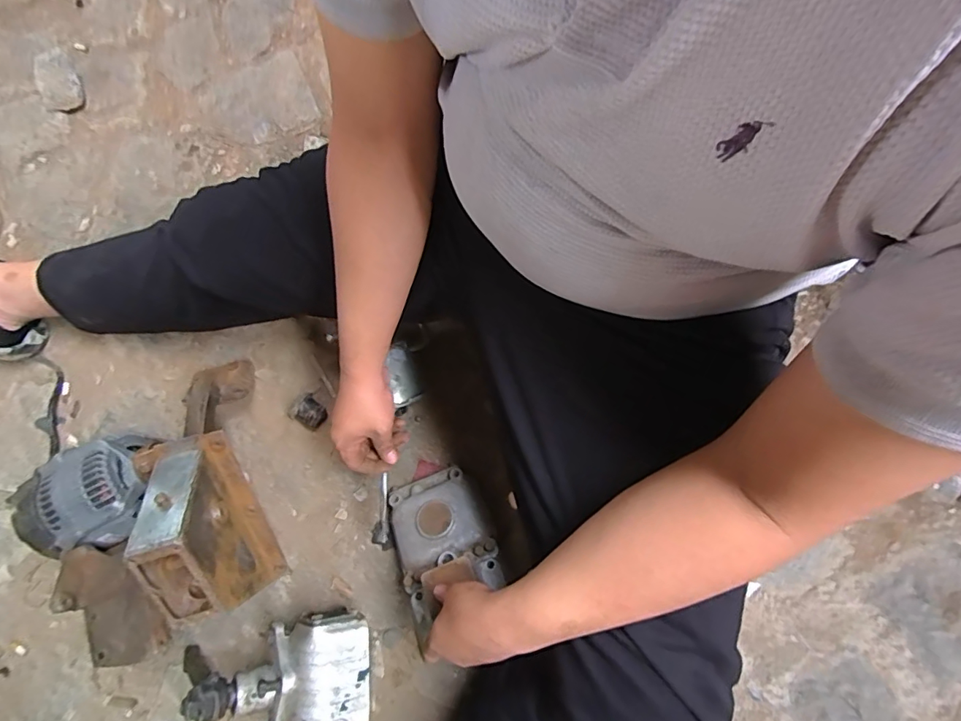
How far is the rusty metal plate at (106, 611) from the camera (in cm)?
54.8
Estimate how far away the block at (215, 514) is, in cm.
56.1
